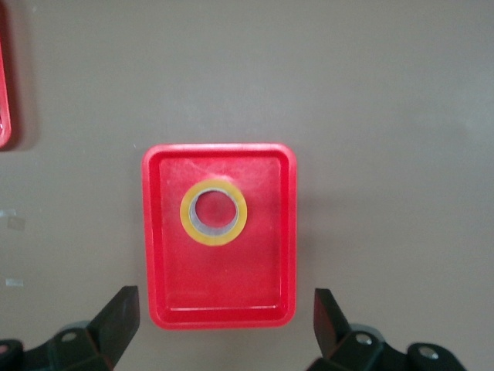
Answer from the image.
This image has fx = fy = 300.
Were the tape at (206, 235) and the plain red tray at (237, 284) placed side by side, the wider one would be the plain red tray.
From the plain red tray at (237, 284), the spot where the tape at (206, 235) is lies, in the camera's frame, 5 centimeters left, 10 centimeters up and 6 centimeters back.
